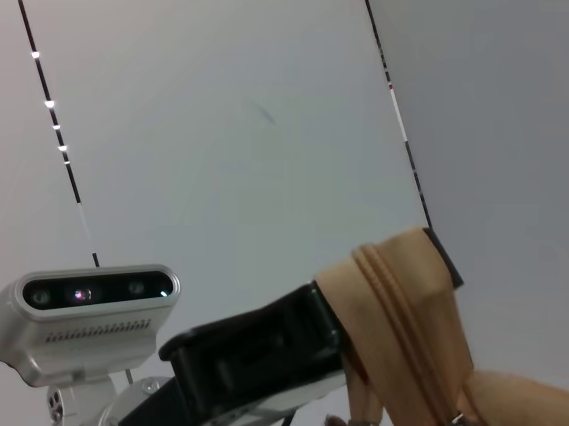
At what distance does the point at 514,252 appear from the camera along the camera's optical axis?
0.72 m

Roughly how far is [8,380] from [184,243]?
241 mm

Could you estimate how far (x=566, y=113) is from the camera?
603mm

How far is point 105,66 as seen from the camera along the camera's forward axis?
73.5 centimetres

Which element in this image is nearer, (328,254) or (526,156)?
(526,156)

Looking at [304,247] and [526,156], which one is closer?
[526,156]

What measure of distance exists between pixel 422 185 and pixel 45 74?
503 millimetres

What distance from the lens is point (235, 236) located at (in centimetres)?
76.0

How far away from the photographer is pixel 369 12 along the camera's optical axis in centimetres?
84.5

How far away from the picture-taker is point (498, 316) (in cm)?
77.5

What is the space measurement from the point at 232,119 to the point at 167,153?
0.309 feet

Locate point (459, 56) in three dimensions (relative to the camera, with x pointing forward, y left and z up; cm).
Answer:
(71.7, -20.7, 18.5)

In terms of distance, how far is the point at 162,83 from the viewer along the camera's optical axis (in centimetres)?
75.3

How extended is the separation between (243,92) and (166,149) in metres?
0.12

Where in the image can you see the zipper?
[403, 319]

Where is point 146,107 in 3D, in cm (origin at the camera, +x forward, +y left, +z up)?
(74.4, 16.9, 12.9)

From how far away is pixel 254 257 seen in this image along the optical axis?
76.5cm
